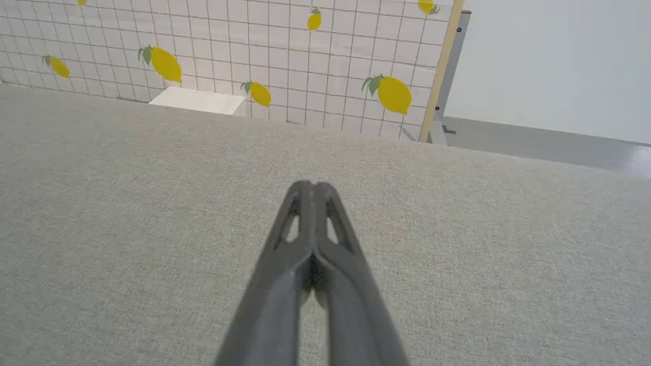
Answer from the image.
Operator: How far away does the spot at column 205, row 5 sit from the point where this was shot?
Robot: 87 cm
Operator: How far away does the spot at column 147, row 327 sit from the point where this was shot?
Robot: 23 cm
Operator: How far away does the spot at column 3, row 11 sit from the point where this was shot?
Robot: 94 cm
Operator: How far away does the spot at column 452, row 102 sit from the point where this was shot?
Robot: 114 cm
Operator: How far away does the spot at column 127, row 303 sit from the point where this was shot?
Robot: 24 cm
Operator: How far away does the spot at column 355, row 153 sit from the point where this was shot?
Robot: 41 cm
